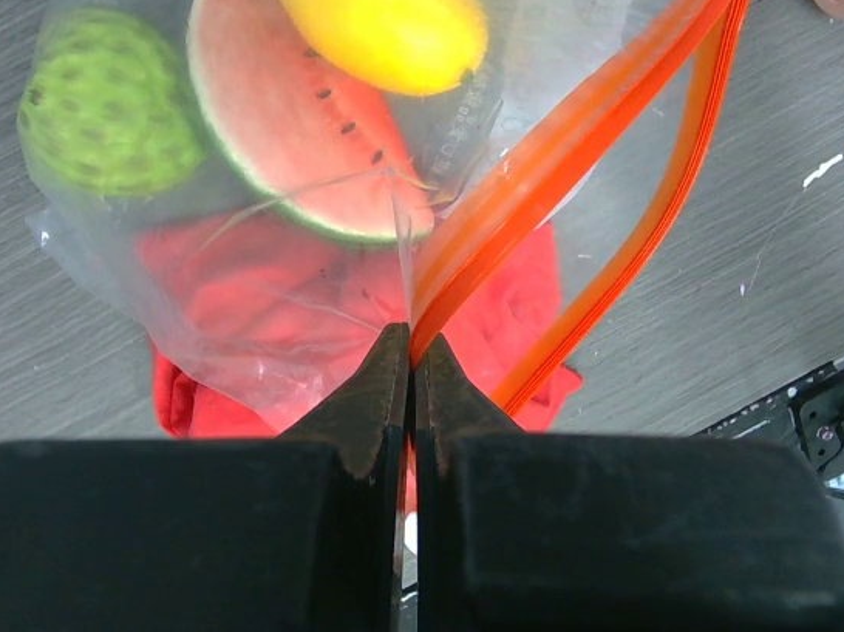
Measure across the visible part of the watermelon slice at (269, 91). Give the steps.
Real span: about 13.5 cm
Endpoints: (192, 11), (406, 232)
Span in pixels = sqrt((406 - 192)^2 + (232 - 11)^2) = 308 px
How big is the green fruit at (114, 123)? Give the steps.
Real span: about 7.8 cm
Endpoints: (91, 192), (147, 25)
Span in pixels = sqrt((147 - 91)^2 + (192 - 25)^2) = 176 px
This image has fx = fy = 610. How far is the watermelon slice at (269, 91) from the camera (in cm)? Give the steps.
Depth = focal length * real span / span in pixels = 610 * 13.5 / 308 = 26.7 cm
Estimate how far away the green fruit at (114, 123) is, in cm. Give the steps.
Depth = focal length * real span / span in pixels = 610 * 7.8 / 176 = 27.0 cm
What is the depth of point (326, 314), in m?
0.297
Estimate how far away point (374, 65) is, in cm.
24.3
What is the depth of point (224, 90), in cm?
25.7
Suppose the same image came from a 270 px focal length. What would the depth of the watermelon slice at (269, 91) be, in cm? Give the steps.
Depth = focal length * real span / span in pixels = 270 * 13.5 / 308 = 11.8 cm
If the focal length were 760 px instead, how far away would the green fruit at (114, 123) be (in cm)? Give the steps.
Depth = focal length * real span / span in pixels = 760 * 7.8 / 176 = 33.7 cm
